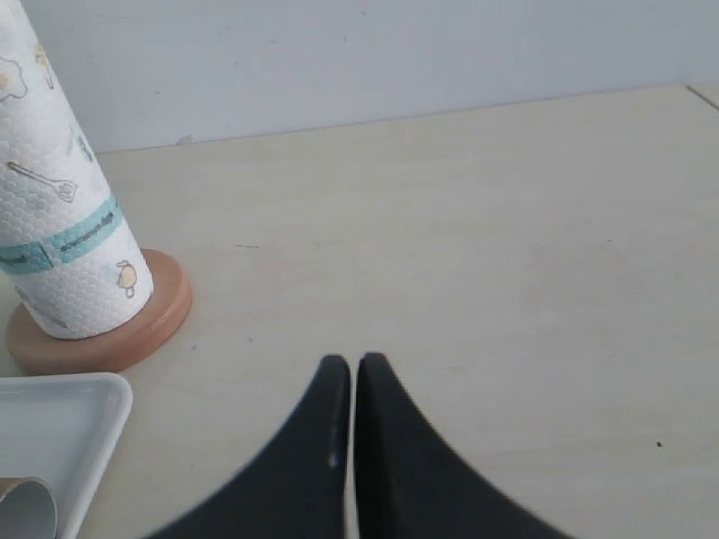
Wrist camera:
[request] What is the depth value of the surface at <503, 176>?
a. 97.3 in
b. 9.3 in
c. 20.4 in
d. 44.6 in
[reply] c
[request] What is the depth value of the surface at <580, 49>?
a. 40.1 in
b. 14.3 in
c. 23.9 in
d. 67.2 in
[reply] c
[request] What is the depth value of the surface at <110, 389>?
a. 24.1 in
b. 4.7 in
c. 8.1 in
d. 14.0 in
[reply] d
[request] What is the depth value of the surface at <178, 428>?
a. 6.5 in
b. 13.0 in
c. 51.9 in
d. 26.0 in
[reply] b
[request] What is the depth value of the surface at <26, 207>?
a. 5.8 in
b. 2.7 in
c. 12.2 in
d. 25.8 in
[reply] c
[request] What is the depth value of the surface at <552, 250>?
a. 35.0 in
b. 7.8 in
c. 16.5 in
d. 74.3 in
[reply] c
